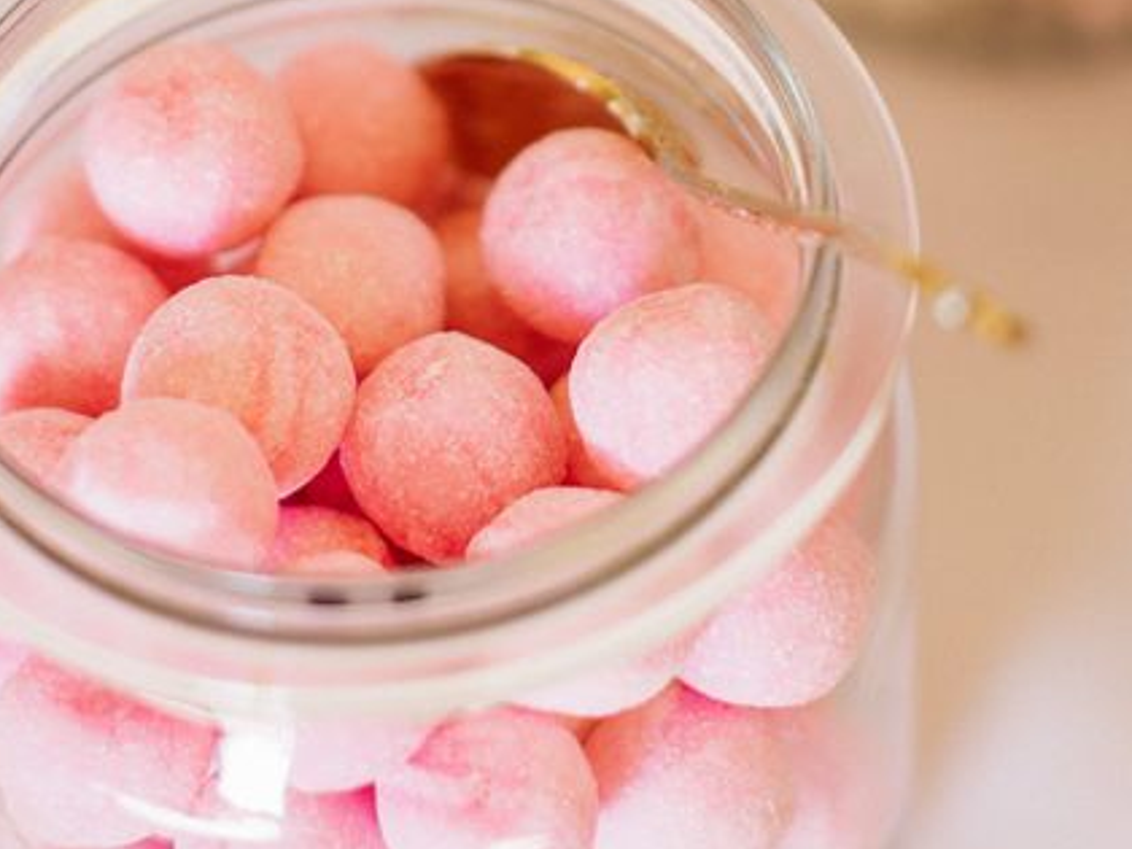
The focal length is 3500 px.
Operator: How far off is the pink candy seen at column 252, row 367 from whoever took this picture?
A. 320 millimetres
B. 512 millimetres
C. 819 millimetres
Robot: A
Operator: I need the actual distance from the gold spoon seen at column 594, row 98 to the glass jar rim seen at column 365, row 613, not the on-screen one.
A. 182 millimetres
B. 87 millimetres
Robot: B
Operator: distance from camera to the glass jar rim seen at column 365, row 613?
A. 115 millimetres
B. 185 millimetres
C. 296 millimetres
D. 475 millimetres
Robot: C
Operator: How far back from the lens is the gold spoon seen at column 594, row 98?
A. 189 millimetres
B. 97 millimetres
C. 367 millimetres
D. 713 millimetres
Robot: C
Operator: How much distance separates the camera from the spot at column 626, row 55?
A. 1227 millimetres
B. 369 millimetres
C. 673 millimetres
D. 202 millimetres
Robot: B
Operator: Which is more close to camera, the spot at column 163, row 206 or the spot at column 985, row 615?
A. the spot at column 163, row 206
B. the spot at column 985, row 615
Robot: A
